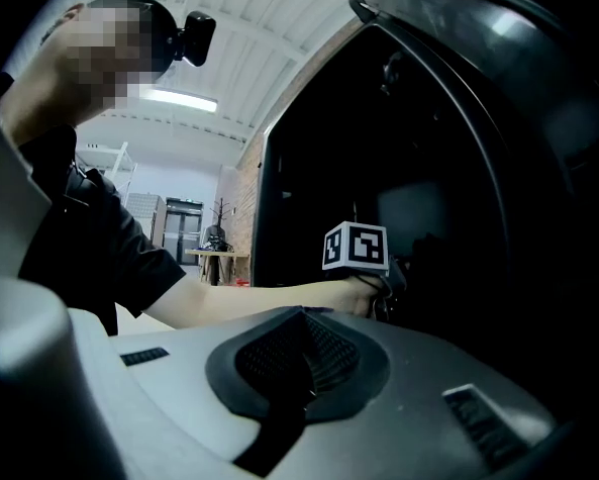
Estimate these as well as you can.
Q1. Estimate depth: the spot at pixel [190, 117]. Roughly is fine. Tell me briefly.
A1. Somewhere near 6 feet.

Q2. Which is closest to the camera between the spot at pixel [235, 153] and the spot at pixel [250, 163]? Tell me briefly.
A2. The closer one is the spot at pixel [250, 163].

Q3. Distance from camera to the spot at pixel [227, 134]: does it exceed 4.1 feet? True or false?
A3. true

